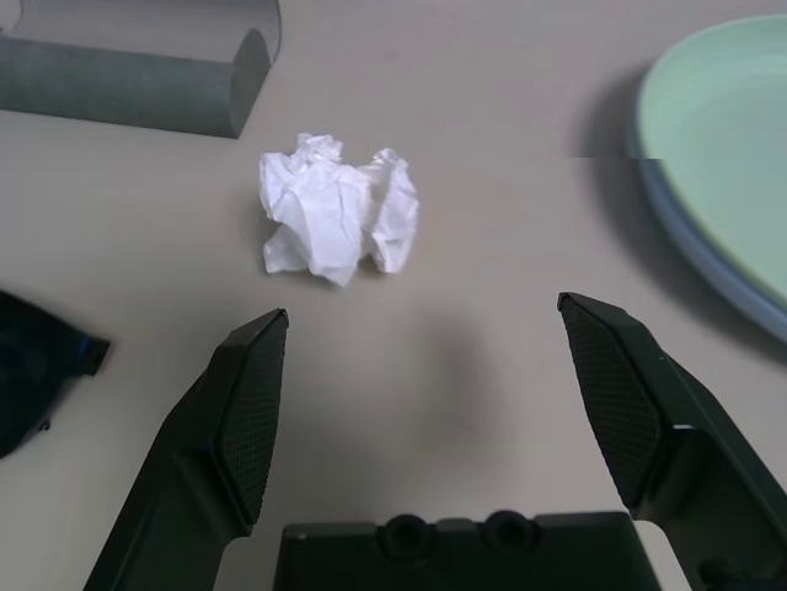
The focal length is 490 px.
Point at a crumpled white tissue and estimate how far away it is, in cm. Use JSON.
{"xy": [335, 219], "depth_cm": 16.8}
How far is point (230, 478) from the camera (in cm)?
8.5
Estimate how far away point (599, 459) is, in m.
0.155
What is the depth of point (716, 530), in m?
0.068
